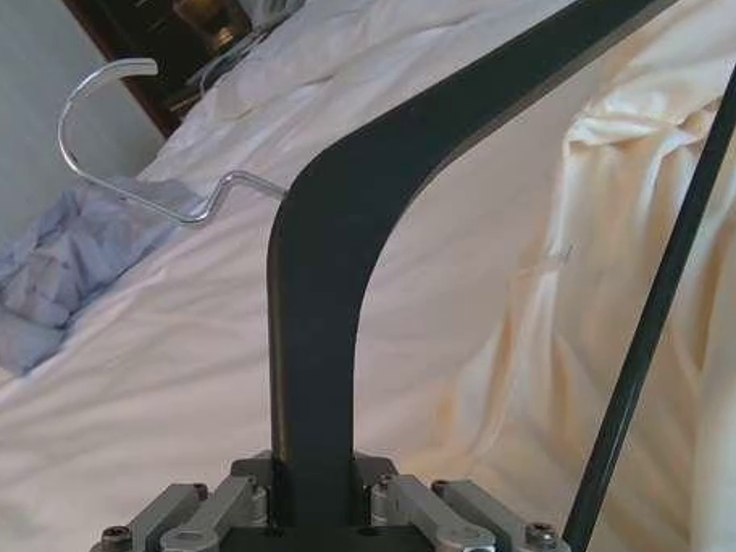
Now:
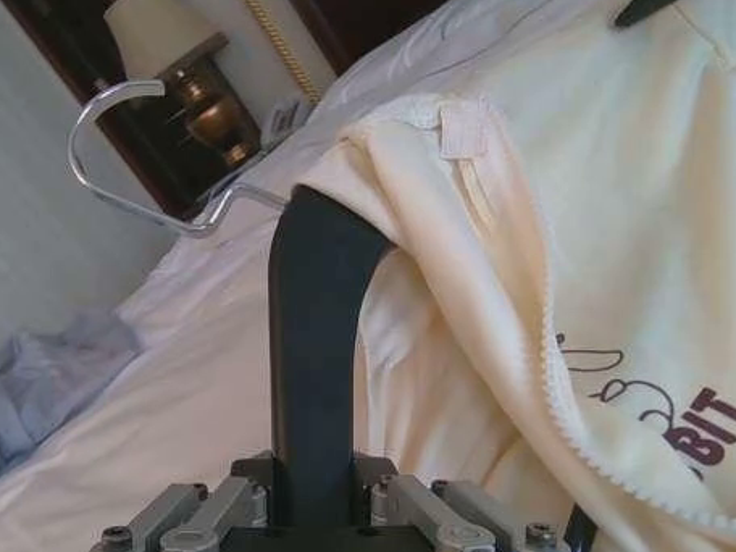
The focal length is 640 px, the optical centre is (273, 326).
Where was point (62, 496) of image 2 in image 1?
[190, 291]
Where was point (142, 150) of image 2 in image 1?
[114, 35]
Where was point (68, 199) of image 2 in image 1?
[39, 84]
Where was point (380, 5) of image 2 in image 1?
out of view
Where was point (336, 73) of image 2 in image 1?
out of view
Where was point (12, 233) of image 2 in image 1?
out of view
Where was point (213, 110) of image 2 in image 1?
out of view
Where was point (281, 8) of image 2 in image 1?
out of view
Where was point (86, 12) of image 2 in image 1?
out of view
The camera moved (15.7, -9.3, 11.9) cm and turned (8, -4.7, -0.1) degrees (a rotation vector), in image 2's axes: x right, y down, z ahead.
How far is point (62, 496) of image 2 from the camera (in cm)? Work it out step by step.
Same point in image 1: (190, 291)
Lens distortion: small
Corrected for the turn = (190, 291) rotated by (-8, 4.7, 0.1) degrees = (243, 380)
Shift in x = 243 − 62 = 181 px
Pixels from centre = 243 − 273 = -30 px
Depth = (focal length × move right − pixels from centre × move ahead) ÷ shift = (640 × 15.7 − (-30) × 11.9) ÷ 181 = (10048 − (-357)) ÷ 181 = 10405 ÷ 181 = 57.5 cm
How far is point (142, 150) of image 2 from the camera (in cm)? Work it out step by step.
Same point in image 1: (114, 35)
Lens distortion: small
Corrected for the turn = (114, 35) rotated by (-8, 4.7, 0.1) degrees = (176, 141)
Shift in x = 176 − 142 = 34 px
Pixels from centre = 176 − 273 = -97 px
Depth = (focal length × move right − pixels from centre × move ahead) ÷ shift = (640 × 15.7 − (-97) × 11.9) ÷ 34 = (10048 − (-1154.3)) ÷ 34 = 11202.3 ÷ 34 = 329.5 cm
